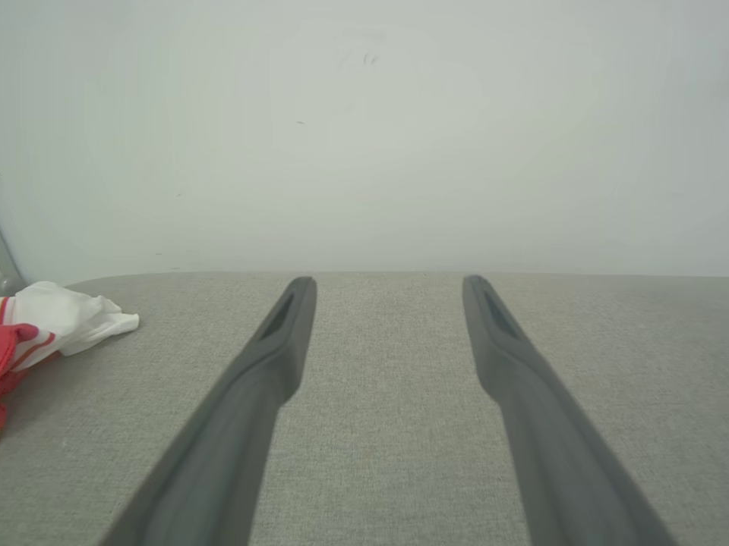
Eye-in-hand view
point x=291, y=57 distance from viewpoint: 0.54 meters
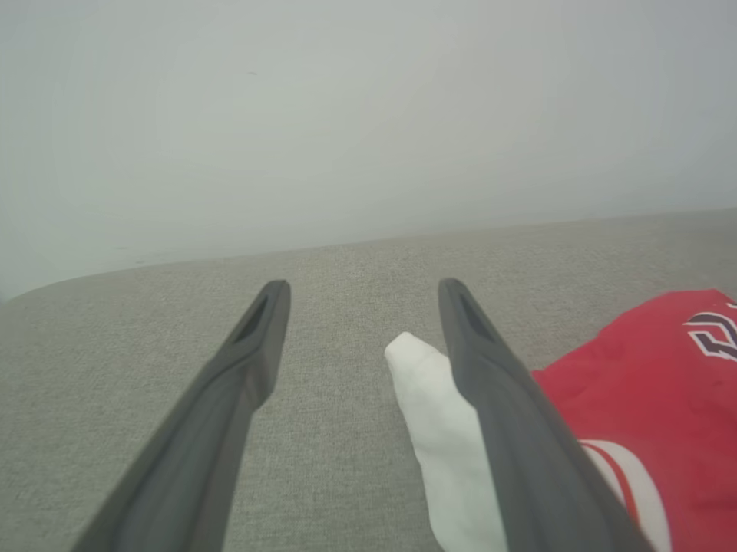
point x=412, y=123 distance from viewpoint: 0.52 meters
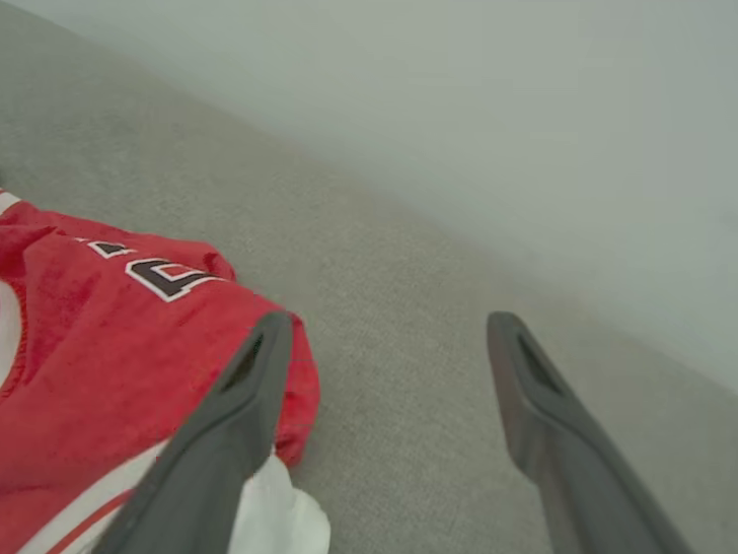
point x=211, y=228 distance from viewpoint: 0.36 meters
